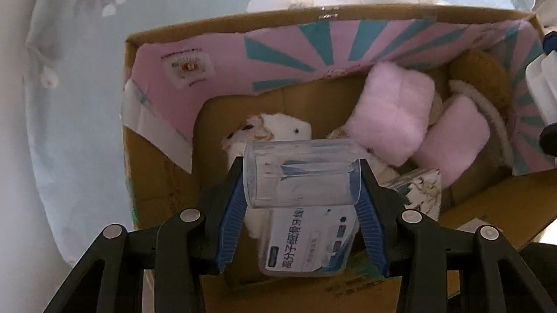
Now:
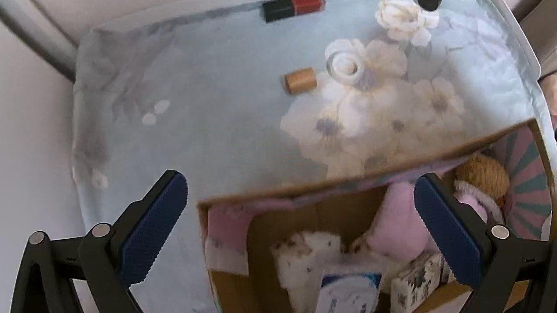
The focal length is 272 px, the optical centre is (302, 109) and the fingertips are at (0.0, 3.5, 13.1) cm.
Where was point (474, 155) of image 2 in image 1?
[470, 48]
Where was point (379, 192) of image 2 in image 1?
[358, 81]
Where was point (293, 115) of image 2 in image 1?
out of view
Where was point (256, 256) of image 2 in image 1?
[204, 152]
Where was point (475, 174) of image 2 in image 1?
[473, 70]
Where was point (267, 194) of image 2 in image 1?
[215, 24]
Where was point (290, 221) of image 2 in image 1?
[249, 108]
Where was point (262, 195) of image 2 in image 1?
[208, 25]
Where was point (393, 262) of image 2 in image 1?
[377, 161]
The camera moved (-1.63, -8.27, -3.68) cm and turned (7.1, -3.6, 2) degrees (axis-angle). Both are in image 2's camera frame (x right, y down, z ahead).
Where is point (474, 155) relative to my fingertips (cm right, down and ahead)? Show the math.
Same point in image 1: (470, 48)
Lens distortion: too large to triangulate
Depth ≈ 23.8 cm
Right of the camera ≈ 17.9 cm
Down from the camera ≈ 4.7 cm
From the fingertips = (right, down, depth) - fingertips = (17.9, 4.7, 23.8) - (0.0, 3.5, 13.1) = (17.9, 1.2, 10.7) cm
Between the fingers? no
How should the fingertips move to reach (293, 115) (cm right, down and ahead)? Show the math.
Same point in image 1: out of view, so can't triangulate
Depth ≈ 30.0 cm
Right of the camera = (x - centre x) * depth / focal length = (293 - 302) * 30.0 / 272 = -1.0 cm
Down from the camera = (y - centre y) * depth / focal length = (115 - 109) * 30.0 / 272 = 0.7 cm
From the fingertips = (right, down, depth) - fingertips = (-1.0, 0.7, 30.0) - (0.0, 3.5, 13.1) = (-1.0, -2.8, 16.9) cm
Between the fingers? no
